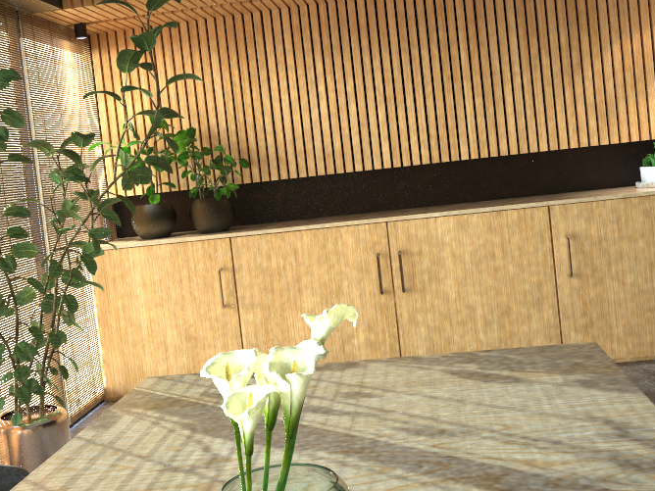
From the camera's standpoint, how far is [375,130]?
7238 millimetres

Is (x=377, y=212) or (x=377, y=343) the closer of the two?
(x=377, y=343)

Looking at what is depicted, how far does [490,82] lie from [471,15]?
574 millimetres

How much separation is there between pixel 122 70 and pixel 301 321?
9.11 feet

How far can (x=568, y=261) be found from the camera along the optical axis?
659cm

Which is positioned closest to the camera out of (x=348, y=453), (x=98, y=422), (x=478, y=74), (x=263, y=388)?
(x=263, y=388)

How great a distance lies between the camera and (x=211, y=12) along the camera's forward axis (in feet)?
23.0

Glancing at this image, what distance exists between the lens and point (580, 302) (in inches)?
260

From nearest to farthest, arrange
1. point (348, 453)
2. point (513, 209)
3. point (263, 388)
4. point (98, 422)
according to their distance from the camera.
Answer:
point (263, 388)
point (348, 453)
point (98, 422)
point (513, 209)

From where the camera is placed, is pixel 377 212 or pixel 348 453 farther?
pixel 377 212

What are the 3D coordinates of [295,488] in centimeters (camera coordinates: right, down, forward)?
(-6, 46, 165)

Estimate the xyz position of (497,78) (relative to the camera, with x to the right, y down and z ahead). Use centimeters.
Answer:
(139, -136, 709)

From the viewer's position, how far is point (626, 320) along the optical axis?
21.6 ft

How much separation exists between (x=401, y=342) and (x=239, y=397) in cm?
531

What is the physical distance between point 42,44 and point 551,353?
4.74 m

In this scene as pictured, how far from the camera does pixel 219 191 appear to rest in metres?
7.63

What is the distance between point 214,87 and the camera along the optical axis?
7540mm

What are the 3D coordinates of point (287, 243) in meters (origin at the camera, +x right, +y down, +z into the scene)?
(-0.31, -0.02, 6.80)

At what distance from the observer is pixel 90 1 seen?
6.22 metres

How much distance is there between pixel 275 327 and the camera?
688 centimetres

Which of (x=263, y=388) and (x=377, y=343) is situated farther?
(x=377, y=343)

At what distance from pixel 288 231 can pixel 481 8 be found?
2417 mm

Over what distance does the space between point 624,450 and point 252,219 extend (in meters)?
5.62
